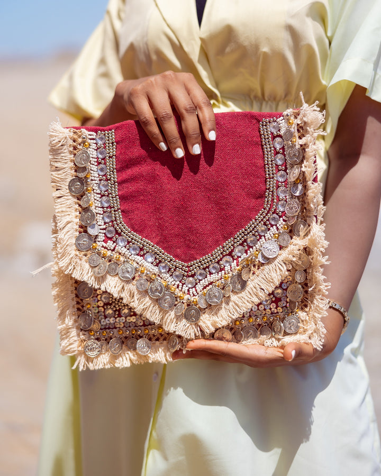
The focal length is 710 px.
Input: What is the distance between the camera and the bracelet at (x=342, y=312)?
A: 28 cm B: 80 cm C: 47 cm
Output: B
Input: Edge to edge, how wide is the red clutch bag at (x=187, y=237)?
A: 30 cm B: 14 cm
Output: A
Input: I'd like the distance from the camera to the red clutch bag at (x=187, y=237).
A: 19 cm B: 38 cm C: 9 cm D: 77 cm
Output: D
